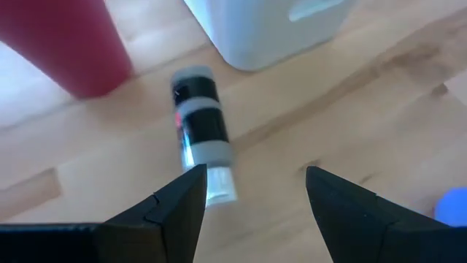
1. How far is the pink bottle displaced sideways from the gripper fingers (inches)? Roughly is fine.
left by 4
